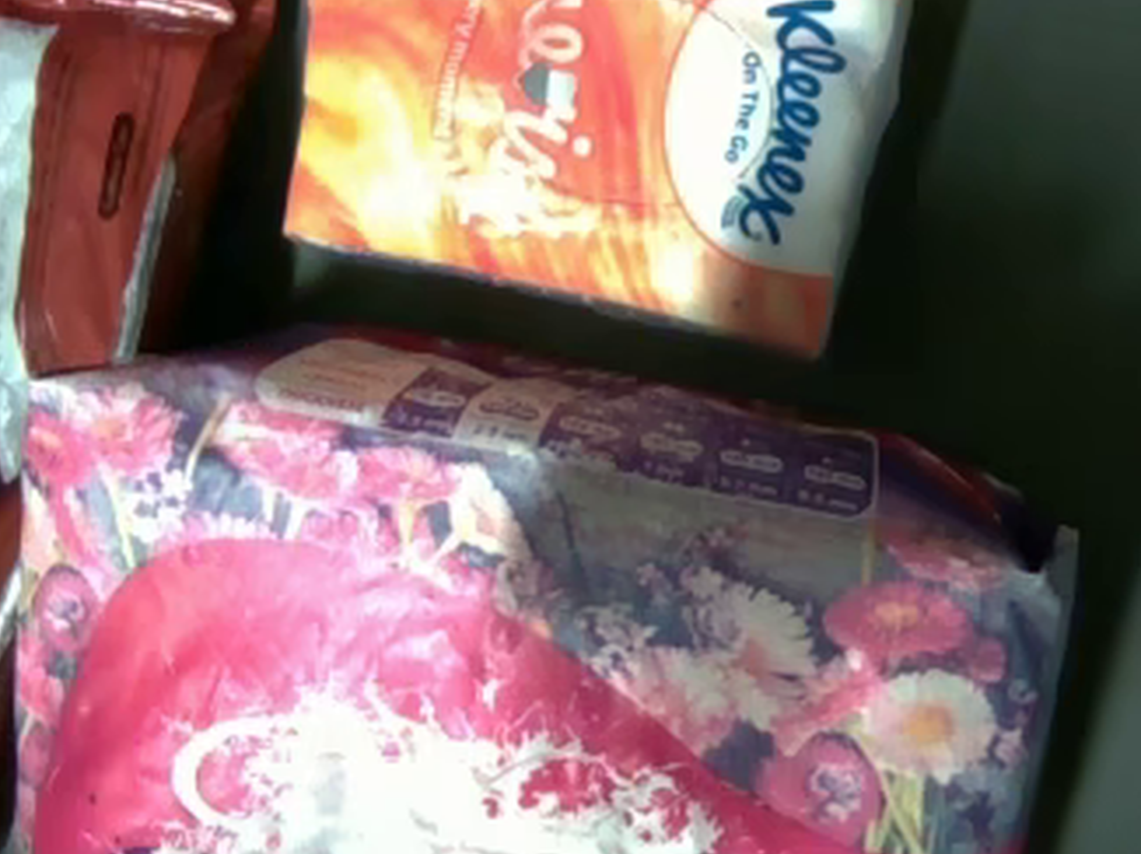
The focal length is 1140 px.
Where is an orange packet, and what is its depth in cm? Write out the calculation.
Location: (603, 64)
Edges: (311, 59), (871, 147)
Size in pixels = √((871 − 311)² + (147 − 59)²) = 567 px
True size ≈ 7.2 cm
Depth = focal length × true size / size in pixels = 1140 × 7.2 / 567 = 14.5 cm
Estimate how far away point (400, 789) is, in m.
0.135
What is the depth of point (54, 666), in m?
0.144
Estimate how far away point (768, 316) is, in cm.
14.7
